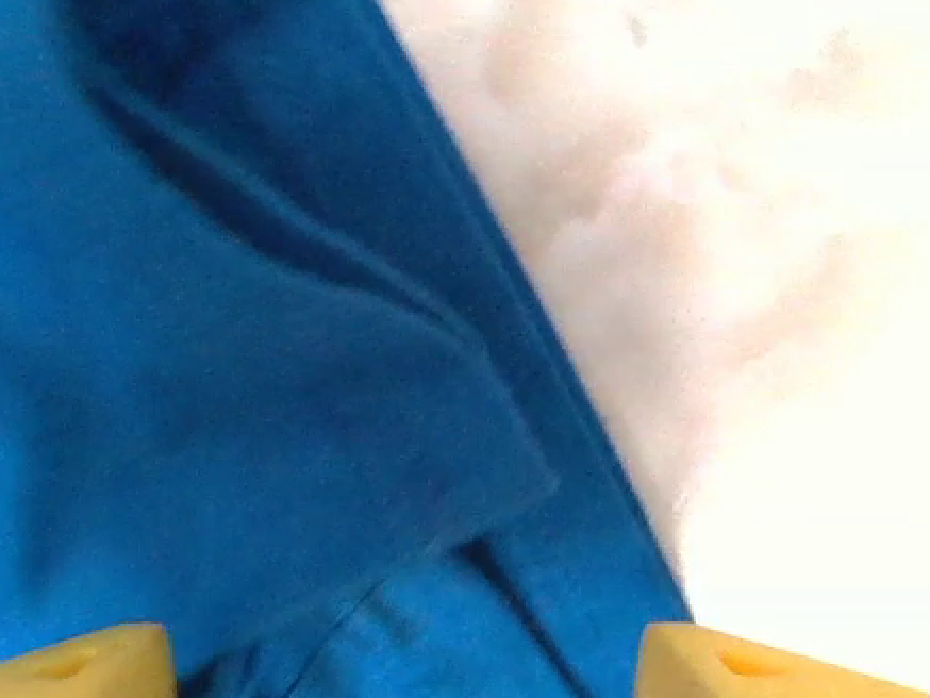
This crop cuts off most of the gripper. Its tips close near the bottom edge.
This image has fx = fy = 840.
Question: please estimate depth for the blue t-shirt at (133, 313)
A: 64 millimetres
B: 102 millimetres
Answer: B

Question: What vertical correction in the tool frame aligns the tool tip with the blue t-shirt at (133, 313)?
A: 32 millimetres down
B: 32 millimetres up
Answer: B

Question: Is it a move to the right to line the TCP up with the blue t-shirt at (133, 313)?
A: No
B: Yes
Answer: A

